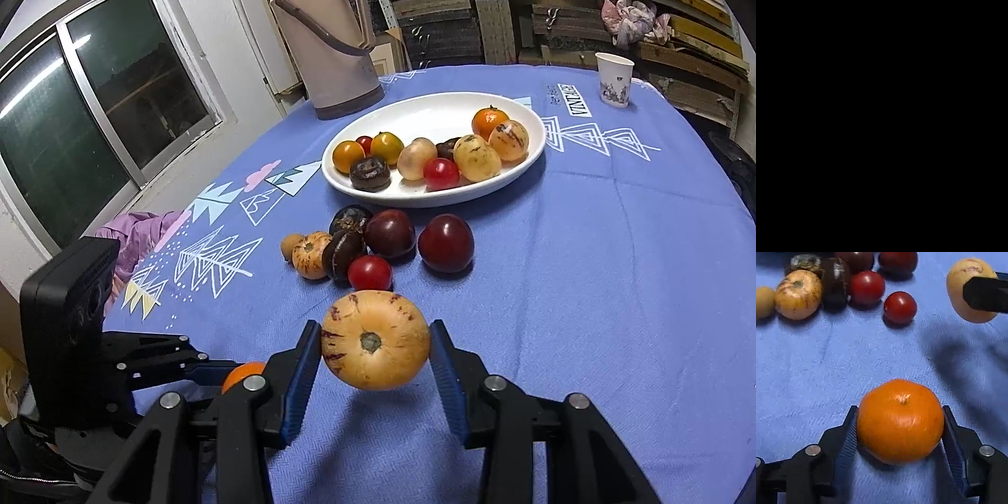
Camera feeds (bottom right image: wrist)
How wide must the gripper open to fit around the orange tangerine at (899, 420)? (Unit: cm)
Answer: 4.5 cm
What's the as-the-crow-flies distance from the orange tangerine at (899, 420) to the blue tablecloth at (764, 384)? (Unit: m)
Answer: 0.099 m
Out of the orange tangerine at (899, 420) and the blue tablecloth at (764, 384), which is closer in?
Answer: the orange tangerine
